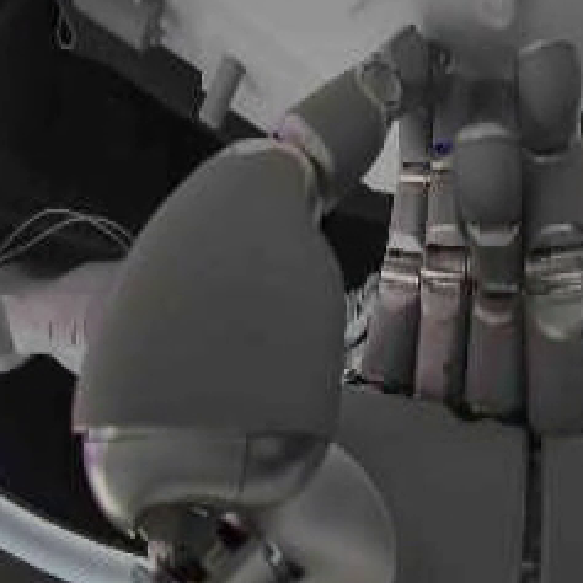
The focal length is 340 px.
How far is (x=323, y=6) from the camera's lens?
114 millimetres

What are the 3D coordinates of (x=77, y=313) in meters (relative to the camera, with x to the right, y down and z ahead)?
(-0.239, 0.030, 0.339)

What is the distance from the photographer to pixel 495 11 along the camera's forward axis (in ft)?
0.186

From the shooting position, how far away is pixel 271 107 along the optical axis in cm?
23.2

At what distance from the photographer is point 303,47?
0.154 metres

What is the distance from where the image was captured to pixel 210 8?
0.153 m

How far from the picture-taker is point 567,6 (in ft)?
0.176

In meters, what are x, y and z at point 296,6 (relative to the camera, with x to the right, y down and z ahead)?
(-0.001, -0.099, 0.123)

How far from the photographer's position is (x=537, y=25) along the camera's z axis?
0.066m

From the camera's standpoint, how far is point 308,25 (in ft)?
0.437

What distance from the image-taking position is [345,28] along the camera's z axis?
0.121 m
